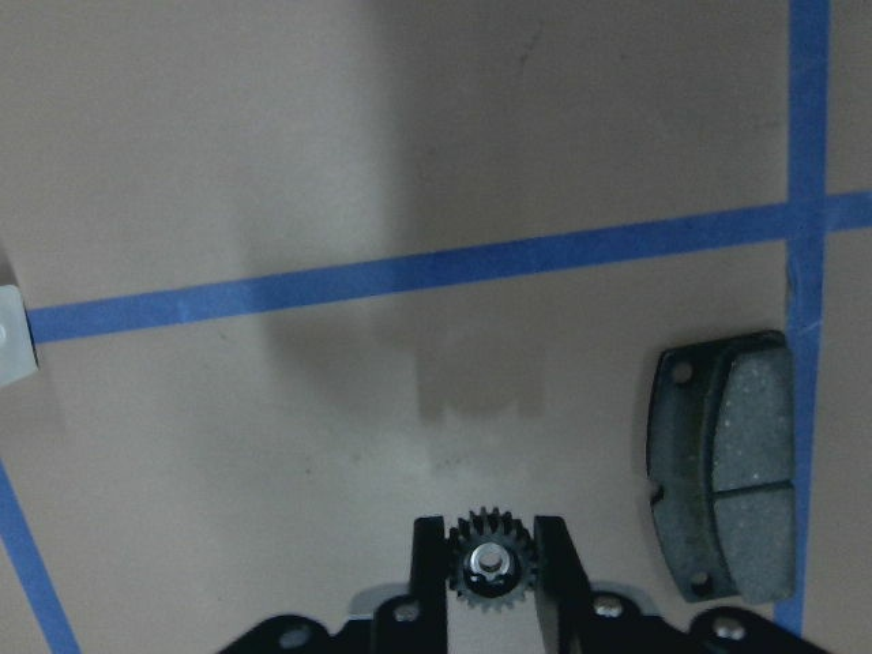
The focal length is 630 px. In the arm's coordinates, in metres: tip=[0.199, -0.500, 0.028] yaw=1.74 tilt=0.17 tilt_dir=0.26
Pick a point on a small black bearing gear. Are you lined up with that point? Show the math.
Small black bearing gear: at (492, 572)
Going straight down, the gripper lands at: (488, 556)
Error right in the image ≈ 0.001 m
Error up in the image ≈ 0.000 m
Image right, in the arm's axes = (cos(yaw), sin(yaw)) = (cos(1.74), sin(1.74)) = (-0.168, 0.986)
Image up, in the arm's axes = (-sin(yaw), cos(yaw)) = (-0.986, -0.168)
Move = error right · image right + error up · image up = 0.001 · (-0.168, 0.986) + 0.000 · (-0.986, -0.168) = (0.000, 0.001) m
Target = tip + move = (0.199, -0.500) + (0.000, 0.001) = (0.199, -0.499) m
Length of the move = √(0.000² + 0.001²) = 0.001 m
Lined up (within 0.02 m)? 0.001 < 0.02, so yes
